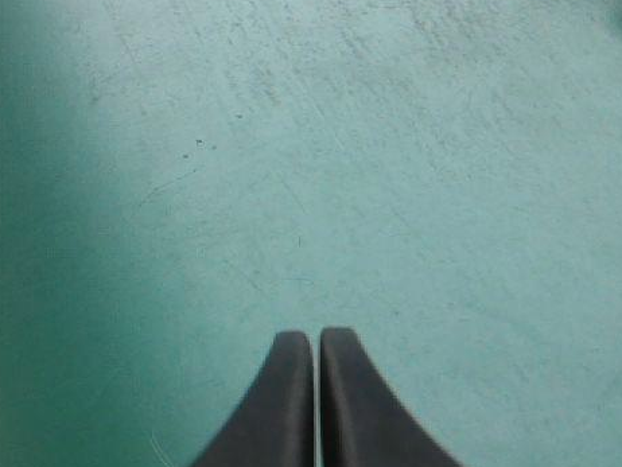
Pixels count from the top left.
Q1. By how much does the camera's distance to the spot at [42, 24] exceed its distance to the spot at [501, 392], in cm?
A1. 17.9

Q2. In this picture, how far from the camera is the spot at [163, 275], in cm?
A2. 32.0

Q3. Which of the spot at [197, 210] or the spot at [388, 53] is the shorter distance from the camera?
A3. spot at [197, 210]

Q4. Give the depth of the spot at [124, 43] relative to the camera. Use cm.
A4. 43.7

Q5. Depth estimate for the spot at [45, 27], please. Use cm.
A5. 45.2

